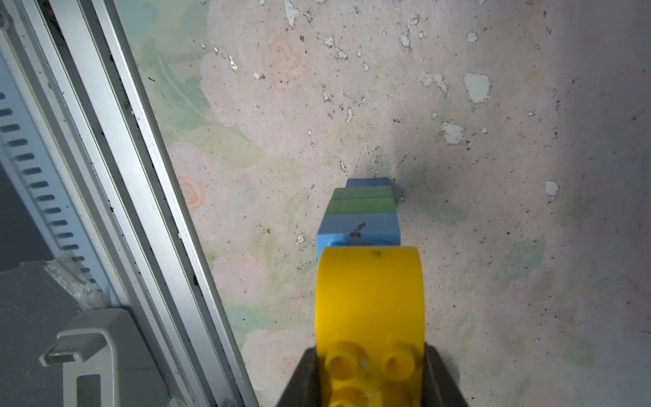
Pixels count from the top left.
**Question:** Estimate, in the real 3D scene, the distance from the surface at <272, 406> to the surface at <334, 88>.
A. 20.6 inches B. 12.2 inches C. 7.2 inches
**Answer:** B

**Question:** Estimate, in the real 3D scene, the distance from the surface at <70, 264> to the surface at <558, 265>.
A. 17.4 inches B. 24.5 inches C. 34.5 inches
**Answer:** A

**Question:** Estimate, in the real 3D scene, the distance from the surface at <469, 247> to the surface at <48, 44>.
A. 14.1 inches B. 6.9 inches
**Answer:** A

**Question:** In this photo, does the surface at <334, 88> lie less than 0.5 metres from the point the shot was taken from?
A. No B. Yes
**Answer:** B

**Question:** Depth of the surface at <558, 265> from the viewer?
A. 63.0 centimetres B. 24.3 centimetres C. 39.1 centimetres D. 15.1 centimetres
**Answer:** B

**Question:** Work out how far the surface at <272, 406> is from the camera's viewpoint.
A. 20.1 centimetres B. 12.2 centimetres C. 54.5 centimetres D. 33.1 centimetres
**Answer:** D

